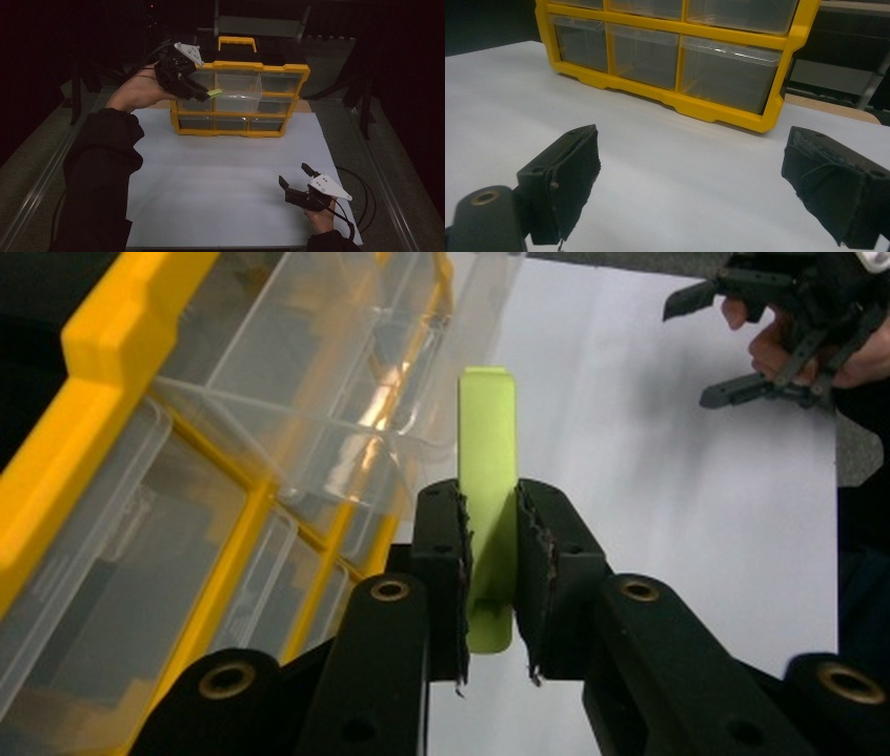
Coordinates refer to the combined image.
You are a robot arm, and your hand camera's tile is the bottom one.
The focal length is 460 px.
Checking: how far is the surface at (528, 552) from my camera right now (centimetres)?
9.3 centimetres

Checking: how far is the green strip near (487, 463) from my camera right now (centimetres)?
10.3 centimetres

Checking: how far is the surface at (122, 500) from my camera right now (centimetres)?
13.4 centimetres

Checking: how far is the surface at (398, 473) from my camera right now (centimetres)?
15.1 centimetres

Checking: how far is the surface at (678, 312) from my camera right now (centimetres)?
36.0 centimetres

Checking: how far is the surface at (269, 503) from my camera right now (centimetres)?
21.9 centimetres

